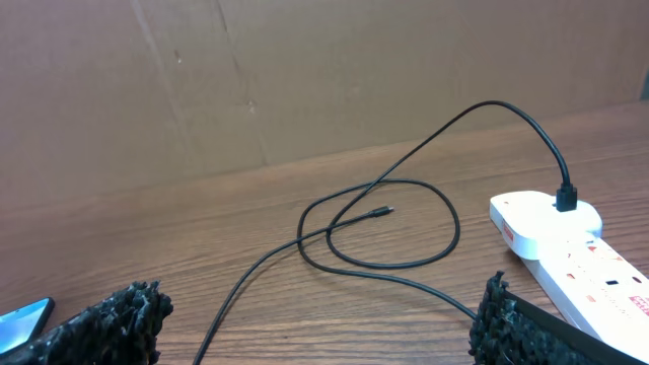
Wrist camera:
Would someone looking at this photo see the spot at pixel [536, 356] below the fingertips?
Yes.
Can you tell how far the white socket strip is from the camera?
Looks like 244 millimeters.
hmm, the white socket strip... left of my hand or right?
Should be right.
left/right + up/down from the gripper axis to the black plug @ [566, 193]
Move 200 millimeters to the right and 49 millimeters down.
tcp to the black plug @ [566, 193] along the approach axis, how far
Something like 169 millimeters.
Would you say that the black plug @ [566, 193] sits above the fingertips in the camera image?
Yes.
